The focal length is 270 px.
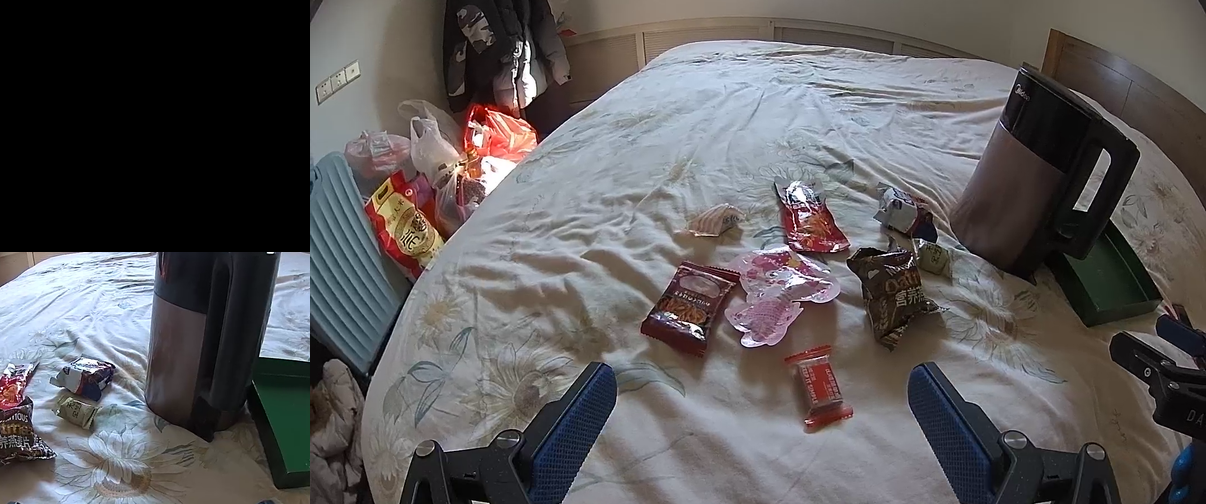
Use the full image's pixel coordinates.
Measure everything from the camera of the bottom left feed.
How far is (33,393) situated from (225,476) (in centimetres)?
28.8

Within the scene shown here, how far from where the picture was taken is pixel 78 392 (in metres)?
0.352

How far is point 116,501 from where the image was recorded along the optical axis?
0.229 m

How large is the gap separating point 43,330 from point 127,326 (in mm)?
180

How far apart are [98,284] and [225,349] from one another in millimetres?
727

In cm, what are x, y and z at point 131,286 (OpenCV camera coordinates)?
(-7.0, -29.1, 80.0)

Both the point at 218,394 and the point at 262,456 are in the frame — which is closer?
the point at 218,394

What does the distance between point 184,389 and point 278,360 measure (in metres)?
0.212

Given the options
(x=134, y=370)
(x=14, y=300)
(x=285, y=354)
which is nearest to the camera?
(x=134, y=370)

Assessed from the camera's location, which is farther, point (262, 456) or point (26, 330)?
point (26, 330)

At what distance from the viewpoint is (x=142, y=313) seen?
0.610 metres

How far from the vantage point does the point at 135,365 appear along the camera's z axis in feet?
1.416

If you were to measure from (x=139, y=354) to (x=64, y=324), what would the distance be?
0.702 feet

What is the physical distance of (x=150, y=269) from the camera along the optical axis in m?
1.015

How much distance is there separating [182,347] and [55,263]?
1200 mm

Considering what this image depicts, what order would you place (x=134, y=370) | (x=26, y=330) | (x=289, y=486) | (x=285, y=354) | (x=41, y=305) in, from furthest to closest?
(x=41, y=305) > (x=26, y=330) > (x=285, y=354) > (x=134, y=370) > (x=289, y=486)

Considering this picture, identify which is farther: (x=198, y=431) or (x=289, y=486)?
(x=198, y=431)

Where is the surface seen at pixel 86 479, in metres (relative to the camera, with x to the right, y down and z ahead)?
(-0.070, 0.102, 0.250)

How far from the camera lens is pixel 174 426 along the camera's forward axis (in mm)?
317

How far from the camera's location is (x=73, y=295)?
2.391 feet

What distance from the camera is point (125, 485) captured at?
24.6cm

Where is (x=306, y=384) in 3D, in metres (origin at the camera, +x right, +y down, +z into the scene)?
(0.268, 0.000, 0.416)

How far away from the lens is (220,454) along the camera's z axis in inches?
11.18
